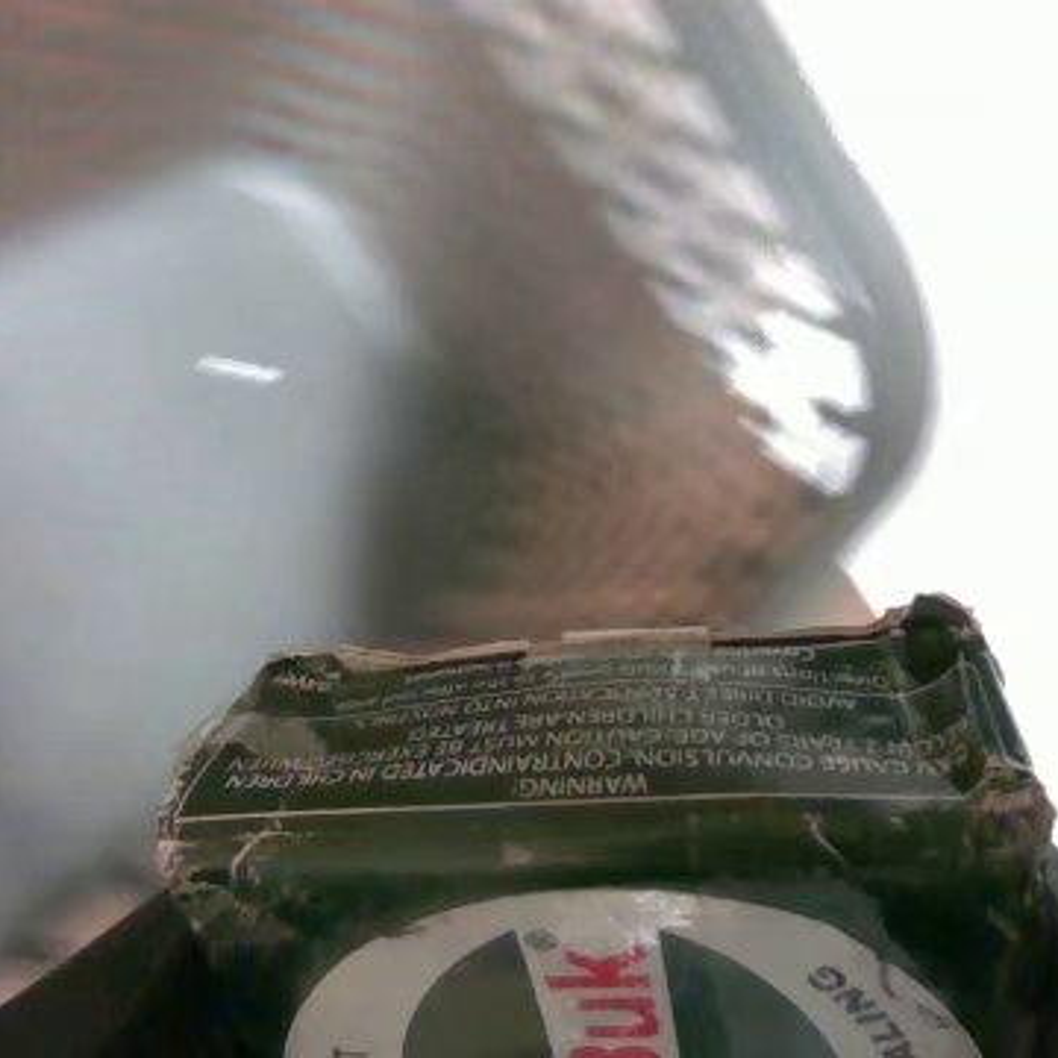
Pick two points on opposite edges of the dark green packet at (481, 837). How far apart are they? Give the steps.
Real span ≈ 5.9 cm
Opposite edges: (162, 845), (1049, 823)
Apparent span = √((1049 − 162)² + (845 − 823)²) = 887 px
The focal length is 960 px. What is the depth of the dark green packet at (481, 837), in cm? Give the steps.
Depth = focal length × real span ÷ apparent span = 960 × 5.9 ÷ 887 = 6.4 cm
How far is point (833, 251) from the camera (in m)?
0.519
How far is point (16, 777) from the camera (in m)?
0.362
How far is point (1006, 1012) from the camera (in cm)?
6.8
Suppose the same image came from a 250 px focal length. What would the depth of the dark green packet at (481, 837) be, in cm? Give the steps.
Depth = focal length × real span ÷ apparent span = 250 × 5.9 ÷ 887 = 1.7 cm
